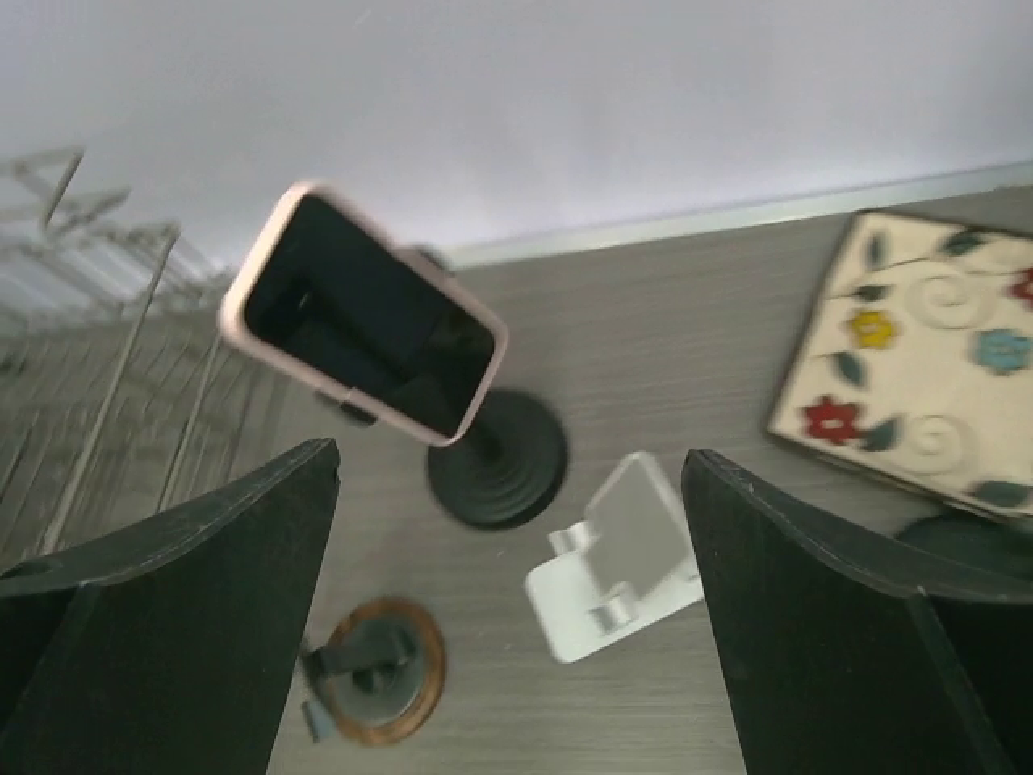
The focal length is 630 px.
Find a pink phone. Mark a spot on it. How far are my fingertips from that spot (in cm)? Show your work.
Where the fingertips would meet: at (507, 463), depth ≈ 14.9 cm
Pink phone: at (357, 315), depth ≈ 28.4 cm
Ahead = object depth − fingertip depth = 28.4 − 14.9 = 13.5 cm
Right of the fingertips ≈ -7.0 cm
Down from the fingertips ≈ -5.0 cm
Distance = √(ahead² + right² + down²) = √(13.5² + (-7.0)² + (-5.0)²) = 16.0 cm
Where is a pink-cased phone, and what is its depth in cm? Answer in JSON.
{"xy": [234, 331], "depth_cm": 24.4}
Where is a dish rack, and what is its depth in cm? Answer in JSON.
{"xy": [131, 412], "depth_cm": 59.7}
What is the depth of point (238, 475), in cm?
54.1
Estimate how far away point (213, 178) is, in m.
0.553
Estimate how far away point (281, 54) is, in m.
0.447
